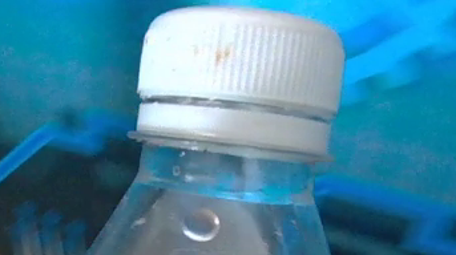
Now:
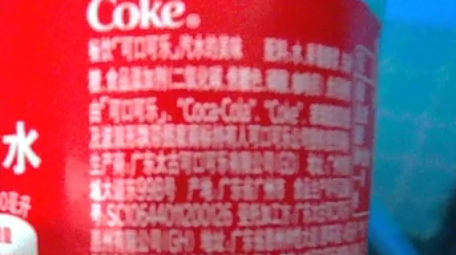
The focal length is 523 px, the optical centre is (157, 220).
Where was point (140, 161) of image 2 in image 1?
out of view
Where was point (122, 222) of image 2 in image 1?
out of view
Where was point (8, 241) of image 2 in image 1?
out of view
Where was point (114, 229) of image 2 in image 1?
out of view
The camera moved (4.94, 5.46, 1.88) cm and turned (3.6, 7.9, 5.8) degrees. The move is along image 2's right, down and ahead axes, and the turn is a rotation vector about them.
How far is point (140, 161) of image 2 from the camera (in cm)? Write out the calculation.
Same point in image 1: out of view, so can't triangulate
Estimated depth ≈ 5.5 cm
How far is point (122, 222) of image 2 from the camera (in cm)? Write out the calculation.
Same point in image 1: out of view, so can't triangulate
Estimated depth ≈ 5.6 cm
